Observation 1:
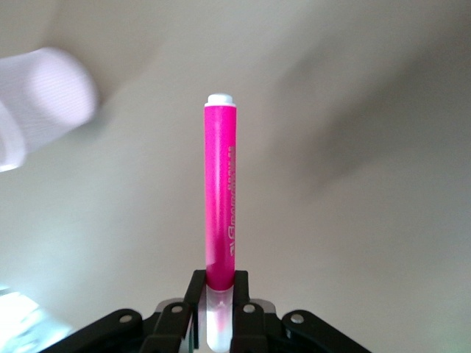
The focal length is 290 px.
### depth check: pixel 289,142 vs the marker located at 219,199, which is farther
In this photo, of pixel 289,142 and the marker located at 219,199, the more distant one is pixel 289,142.

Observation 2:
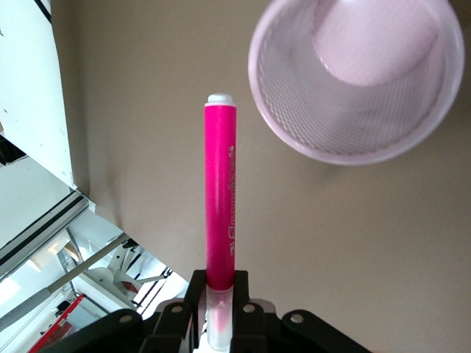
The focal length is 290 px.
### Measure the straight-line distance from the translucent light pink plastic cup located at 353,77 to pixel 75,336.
Measured point to point, the translucent light pink plastic cup located at 353,77 and pixel 75,336 are 20.8 centimetres apart.

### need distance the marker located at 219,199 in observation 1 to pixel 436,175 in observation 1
The distance of the marker located at 219,199 in observation 1 from pixel 436,175 in observation 1 is about 20.1 centimetres.

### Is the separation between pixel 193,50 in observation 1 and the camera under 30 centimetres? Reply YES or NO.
YES

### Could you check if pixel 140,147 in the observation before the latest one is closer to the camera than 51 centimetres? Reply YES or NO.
YES

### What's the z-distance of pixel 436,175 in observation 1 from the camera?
Pixel 436,175 in observation 1 sits 23.4 centimetres from the camera.

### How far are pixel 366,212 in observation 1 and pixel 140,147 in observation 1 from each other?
Between pixel 366,212 in observation 1 and pixel 140,147 in observation 1, the distance is 24.4 centimetres.

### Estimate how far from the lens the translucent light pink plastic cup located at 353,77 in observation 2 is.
As far as I can tell, the translucent light pink plastic cup located at 353,77 in observation 2 is 19.4 centimetres from the camera.

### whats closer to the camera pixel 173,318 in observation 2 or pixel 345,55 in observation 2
Looking at pixel 173,318 in observation 2 and pixel 345,55 in observation 2, the camera sits closer to pixel 173,318 in observation 2.

